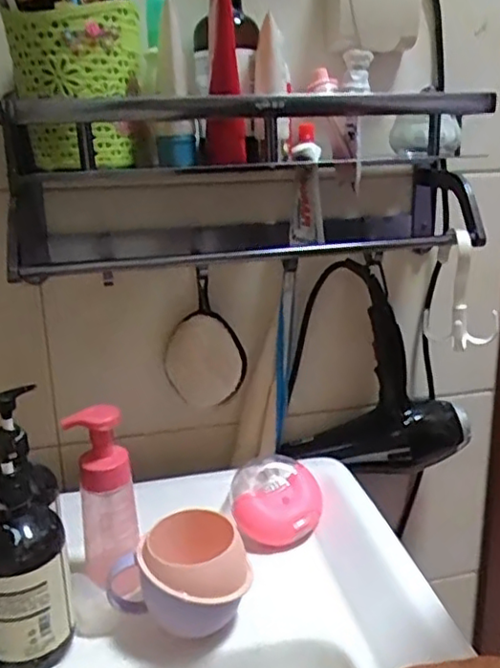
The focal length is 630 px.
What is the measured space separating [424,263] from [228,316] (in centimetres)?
26.4

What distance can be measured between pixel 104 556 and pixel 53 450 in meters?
0.176

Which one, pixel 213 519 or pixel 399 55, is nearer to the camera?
pixel 213 519

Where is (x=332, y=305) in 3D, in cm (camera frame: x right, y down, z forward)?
(10.3, -3.6, 79.2)

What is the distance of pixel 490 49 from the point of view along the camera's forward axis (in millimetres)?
740

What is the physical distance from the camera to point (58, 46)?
56.0cm

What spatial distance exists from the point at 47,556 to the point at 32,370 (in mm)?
365

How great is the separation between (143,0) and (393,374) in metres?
0.508

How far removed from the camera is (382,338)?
785mm

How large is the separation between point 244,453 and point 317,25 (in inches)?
19.94

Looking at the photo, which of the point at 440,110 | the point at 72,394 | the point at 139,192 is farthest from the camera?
the point at 72,394

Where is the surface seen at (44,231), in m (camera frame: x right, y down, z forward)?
(-0.220, -0.110, 0.682)

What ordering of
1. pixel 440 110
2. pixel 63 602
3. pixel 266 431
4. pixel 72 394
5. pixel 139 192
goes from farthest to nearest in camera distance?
pixel 72 394 → pixel 266 431 → pixel 139 192 → pixel 440 110 → pixel 63 602

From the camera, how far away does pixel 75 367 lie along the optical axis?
0.871 m

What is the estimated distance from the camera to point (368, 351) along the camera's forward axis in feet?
2.770

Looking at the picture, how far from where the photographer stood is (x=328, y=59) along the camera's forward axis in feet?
2.213

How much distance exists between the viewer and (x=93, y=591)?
59.8 cm

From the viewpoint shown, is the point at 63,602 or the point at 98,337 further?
the point at 98,337

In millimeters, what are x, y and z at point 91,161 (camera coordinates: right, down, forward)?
(-149, -162, 594)

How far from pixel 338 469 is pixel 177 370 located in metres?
0.225

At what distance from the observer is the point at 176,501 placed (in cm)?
73.5

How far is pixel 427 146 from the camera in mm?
621
